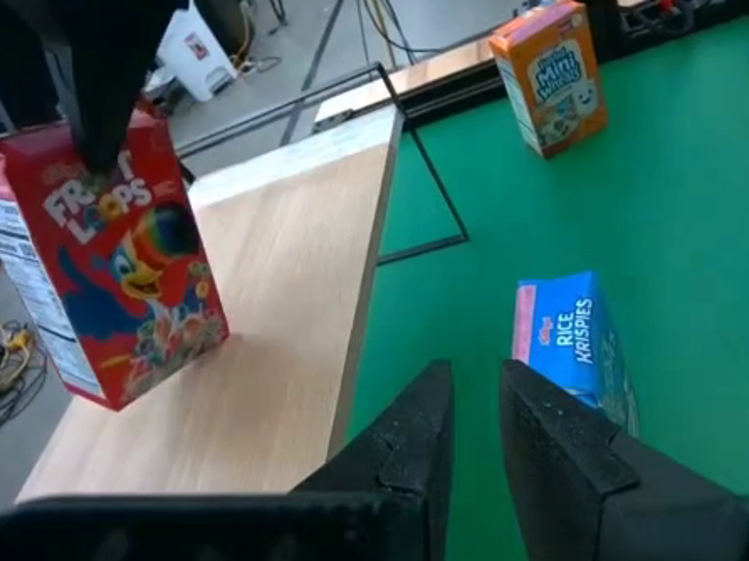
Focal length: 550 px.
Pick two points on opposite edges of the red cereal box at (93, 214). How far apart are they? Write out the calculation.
Real size ~ 12.7 cm
Opposite edges: (50, 126), (171, 372)
Apparent size = sqrt((171 - 50)**2 + (372 - 126)**2) = 274 px
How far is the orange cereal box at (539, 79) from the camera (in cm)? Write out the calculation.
Real size ~ 7.9 cm
Opposite edges: (508, 91), (595, 60)
Apparent size = sqrt((595 - 508)**2 + (91 - 60)**2) = 92 px
Depth = focal length * real size / apparent size = 550 * 7.9 / 92 = 47.2 cm
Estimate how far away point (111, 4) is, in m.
0.20
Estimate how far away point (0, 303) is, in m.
3.02
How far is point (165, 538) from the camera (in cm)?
3.6
